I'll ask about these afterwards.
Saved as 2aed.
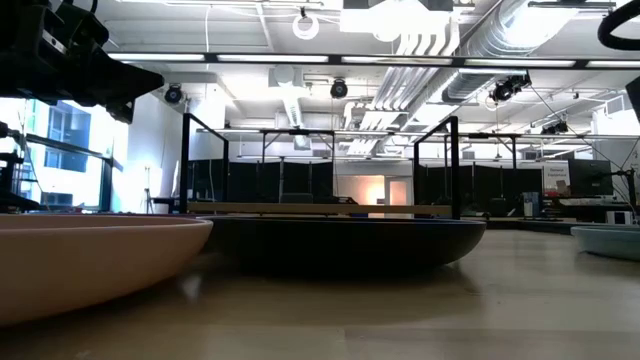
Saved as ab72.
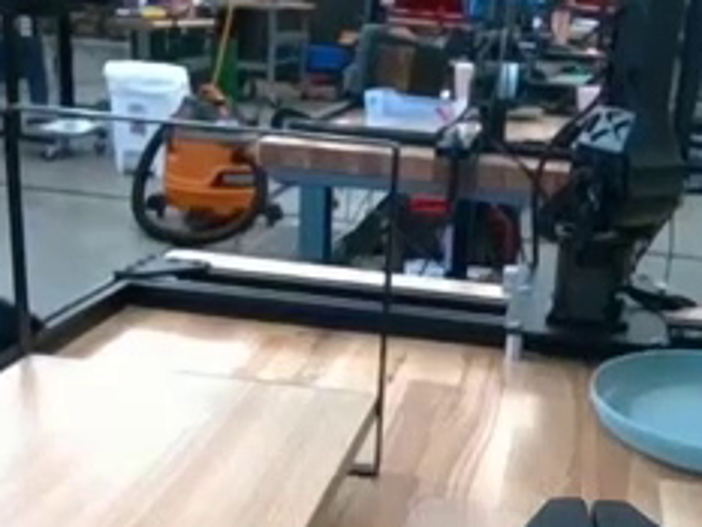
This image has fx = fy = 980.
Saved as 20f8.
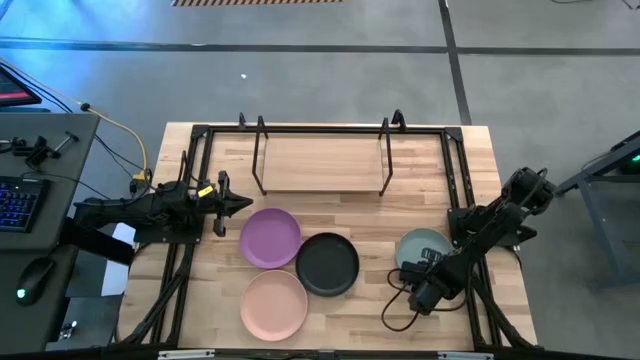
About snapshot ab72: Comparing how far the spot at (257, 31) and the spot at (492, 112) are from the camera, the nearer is the spot at (492, 112).
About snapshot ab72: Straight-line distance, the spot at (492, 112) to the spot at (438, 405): 1.34 metres.
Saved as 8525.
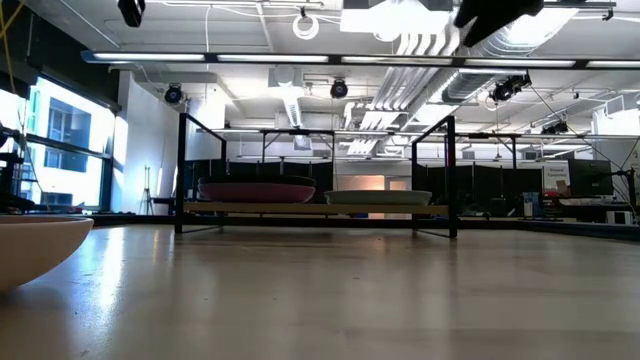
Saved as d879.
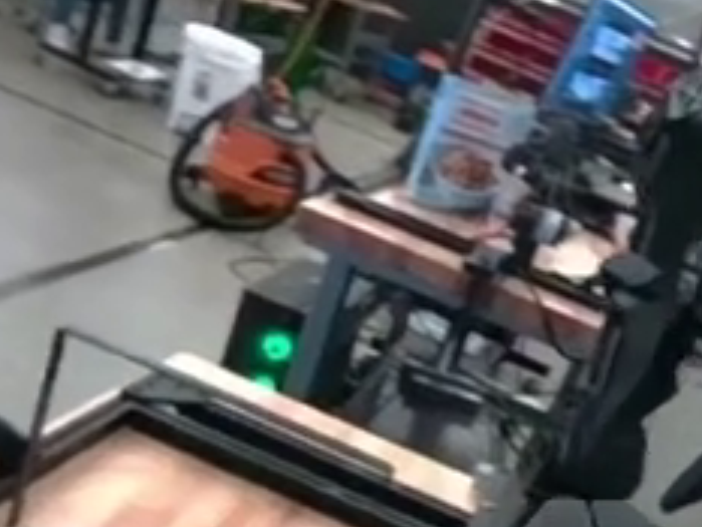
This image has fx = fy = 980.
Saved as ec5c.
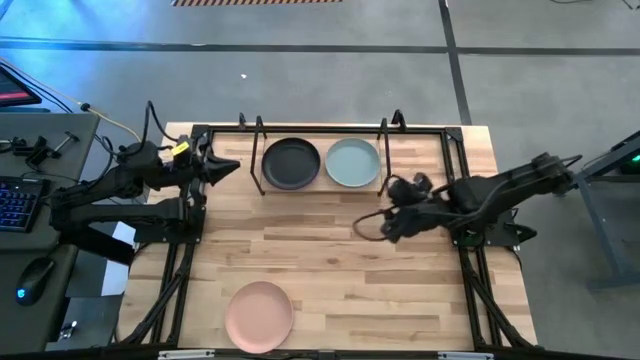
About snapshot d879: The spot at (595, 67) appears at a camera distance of 3.06 metres.
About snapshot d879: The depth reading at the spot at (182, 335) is 3.27 metres.
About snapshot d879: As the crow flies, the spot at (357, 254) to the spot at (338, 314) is 0.21 metres.
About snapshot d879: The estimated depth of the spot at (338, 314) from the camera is 1.98 metres.
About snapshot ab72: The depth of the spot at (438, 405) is 0.64 metres.
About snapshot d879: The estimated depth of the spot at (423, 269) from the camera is 1.78 metres.
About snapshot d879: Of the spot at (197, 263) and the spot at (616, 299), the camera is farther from the spot at (197, 263).
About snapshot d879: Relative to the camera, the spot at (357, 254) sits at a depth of 1.81 metres.
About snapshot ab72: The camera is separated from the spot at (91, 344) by 0.72 metres.
